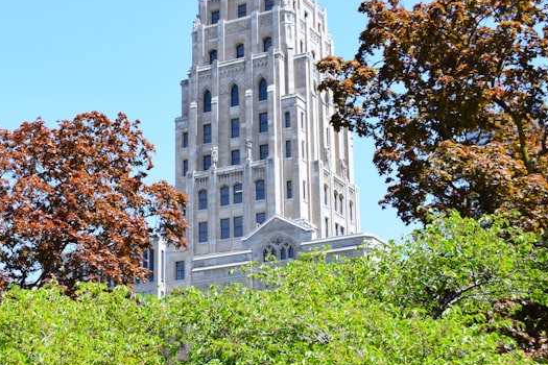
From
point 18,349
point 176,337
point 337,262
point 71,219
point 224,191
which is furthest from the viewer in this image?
point 224,191

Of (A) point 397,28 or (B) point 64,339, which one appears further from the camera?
(A) point 397,28

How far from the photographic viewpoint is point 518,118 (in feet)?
71.4

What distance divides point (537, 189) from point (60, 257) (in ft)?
47.0

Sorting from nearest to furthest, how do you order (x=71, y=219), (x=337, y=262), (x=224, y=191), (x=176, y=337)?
(x=176, y=337)
(x=337, y=262)
(x=71, y=219)
(x=224, y=191)

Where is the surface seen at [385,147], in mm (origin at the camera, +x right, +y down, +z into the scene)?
(2945, -930, 23263)

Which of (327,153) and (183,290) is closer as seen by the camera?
(183,290)

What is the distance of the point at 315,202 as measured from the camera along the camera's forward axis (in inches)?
3015

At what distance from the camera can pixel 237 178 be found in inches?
3029

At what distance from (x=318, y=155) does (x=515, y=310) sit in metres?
63.2

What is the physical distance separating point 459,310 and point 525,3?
975cm

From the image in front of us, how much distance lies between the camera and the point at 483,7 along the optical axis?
22179 millimetres

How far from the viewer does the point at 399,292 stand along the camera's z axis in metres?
17.4

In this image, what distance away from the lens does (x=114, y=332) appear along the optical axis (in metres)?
15.8

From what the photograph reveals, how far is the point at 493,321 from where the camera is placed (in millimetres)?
16065

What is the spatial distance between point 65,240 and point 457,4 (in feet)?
43.4

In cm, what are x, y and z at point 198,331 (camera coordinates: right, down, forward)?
(-141, 278, 1610)

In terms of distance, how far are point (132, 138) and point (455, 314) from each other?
17368 millimetres

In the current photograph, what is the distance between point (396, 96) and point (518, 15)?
361cm

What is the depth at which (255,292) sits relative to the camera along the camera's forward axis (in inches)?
666

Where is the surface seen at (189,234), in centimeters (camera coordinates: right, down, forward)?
(-746, 456, 7574)

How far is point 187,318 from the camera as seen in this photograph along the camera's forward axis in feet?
53.8

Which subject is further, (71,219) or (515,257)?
(71,219)
